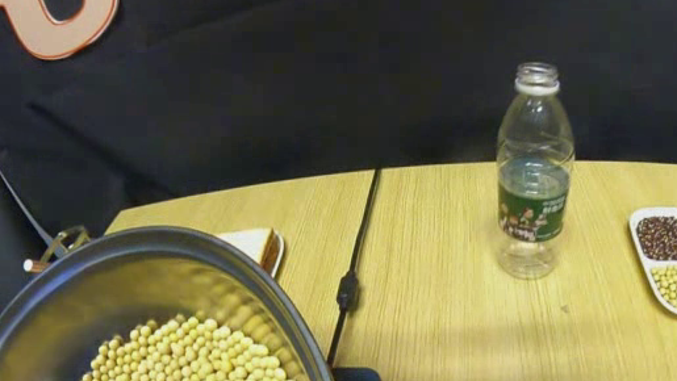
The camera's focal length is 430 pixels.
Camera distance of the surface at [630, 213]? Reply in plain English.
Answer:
It's roughly 37.1cm from the lens.
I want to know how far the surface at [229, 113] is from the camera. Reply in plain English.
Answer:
58.4cm.
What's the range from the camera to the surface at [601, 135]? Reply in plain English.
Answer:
Roughly 51.2cm from the viewpoint.
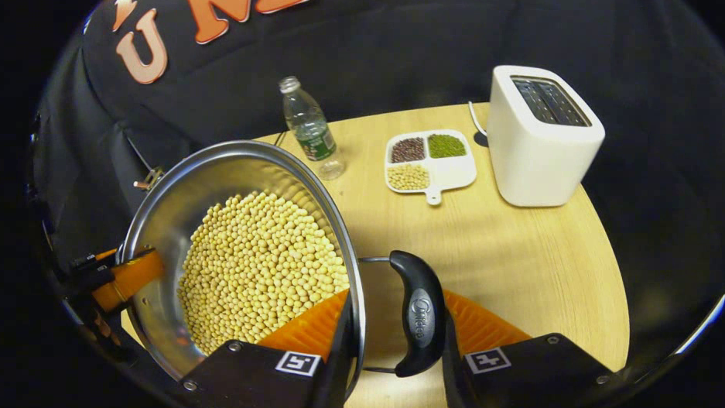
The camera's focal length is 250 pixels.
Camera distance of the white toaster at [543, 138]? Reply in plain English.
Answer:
It's roughly 20.8cm from the lens.
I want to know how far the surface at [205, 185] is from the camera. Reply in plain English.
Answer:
21.0cm.
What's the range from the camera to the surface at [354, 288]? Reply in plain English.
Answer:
Roughly 11.1cm from the viewpoint.
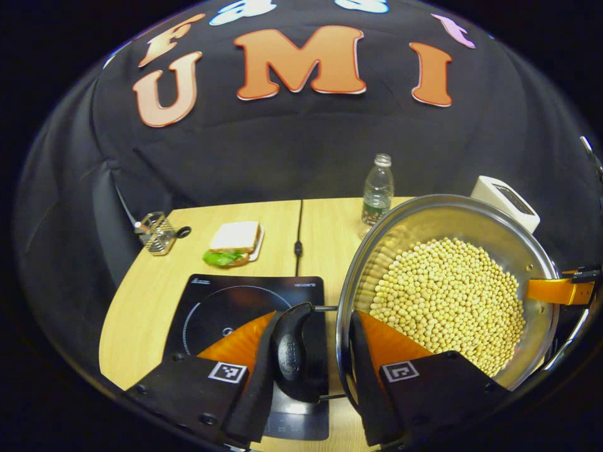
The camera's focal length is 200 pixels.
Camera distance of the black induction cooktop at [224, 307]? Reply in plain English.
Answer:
It's roughly 26.9cm from the lens.
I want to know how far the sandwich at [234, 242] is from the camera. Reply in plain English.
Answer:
38.3cm.
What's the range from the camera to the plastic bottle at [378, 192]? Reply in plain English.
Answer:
Roughly 32.5cm from the viewpoint.
